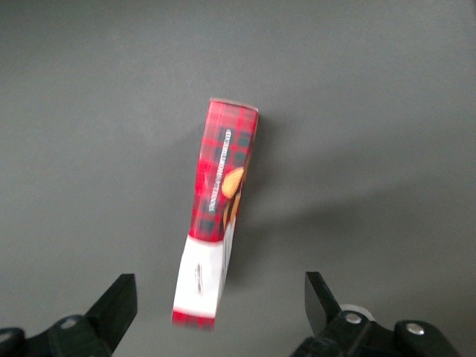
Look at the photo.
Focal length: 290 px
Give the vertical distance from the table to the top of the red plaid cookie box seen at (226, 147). 10.5 centimeters
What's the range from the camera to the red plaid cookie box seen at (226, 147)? 23.6 centimeters
